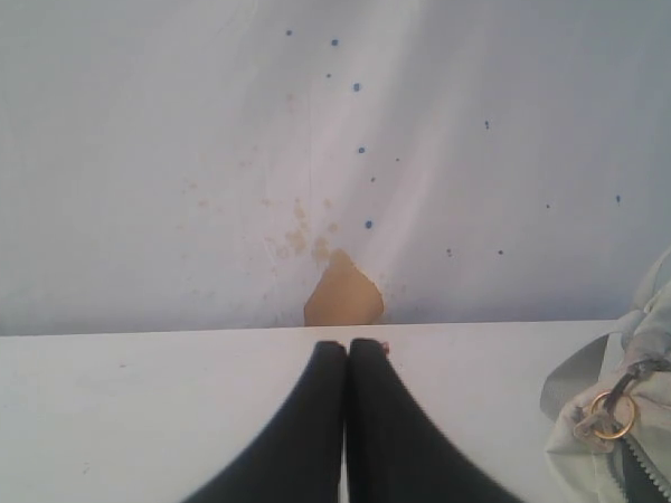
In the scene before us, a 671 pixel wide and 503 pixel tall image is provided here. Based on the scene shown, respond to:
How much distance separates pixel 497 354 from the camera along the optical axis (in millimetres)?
655

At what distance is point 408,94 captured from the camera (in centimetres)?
71.2

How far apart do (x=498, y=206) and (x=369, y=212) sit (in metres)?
0.177

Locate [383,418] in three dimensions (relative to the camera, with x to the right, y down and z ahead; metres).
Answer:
(0.007, 0.025, 0.085)

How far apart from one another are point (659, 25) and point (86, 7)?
2.340ft

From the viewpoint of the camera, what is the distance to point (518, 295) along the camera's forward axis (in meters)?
0.796

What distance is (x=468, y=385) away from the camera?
590mm

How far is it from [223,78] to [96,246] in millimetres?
296

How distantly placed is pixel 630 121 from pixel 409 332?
40.1 cm

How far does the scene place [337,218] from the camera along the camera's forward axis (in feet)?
2.504

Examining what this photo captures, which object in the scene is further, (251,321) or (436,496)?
(251,321)

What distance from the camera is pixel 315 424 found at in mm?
83

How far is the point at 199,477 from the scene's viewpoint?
478 mm

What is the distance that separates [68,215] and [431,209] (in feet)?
1.639

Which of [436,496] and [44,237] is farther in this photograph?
[44,237]

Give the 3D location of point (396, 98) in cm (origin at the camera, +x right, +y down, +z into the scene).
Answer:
(8.0, -20.0, 71.4)

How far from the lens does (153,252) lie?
781mm

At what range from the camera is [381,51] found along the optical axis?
0.696 metres

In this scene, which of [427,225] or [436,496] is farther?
[427,225]

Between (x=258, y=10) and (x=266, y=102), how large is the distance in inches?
4.40

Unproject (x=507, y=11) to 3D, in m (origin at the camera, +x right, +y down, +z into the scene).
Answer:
(0.214, -0.299, 0.678)
